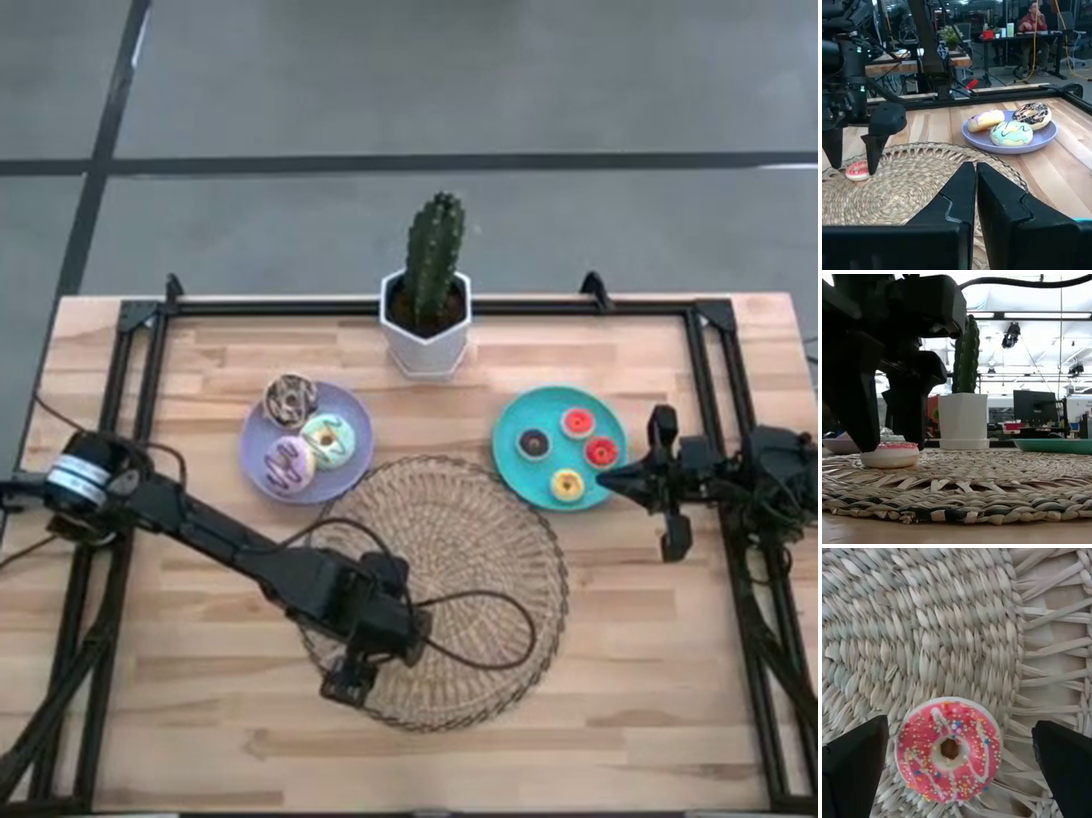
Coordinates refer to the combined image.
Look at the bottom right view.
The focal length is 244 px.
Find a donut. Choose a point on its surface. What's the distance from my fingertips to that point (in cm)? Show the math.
Where the fingertips would meet: pixel (963, 727), depth ~ 11.0 cm
Donut: pixel (949, 750), depth ~ 10.9 cm
Ahead = object depth - fingertip depth = 10.9 - 11.0 = -0.1 cm
Right of the fingertips ~ -0.7 cm
Down from the fingertips ~ 1.0 cm
Total distance = sqrt(ahead**2 + right**2 + down**2) = sqrt((-0.1)**2 + (-0.7)**2 + 1.0**2) = 1.2 cm
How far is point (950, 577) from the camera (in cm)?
11.7
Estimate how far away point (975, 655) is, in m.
0.120
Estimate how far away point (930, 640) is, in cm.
11.8
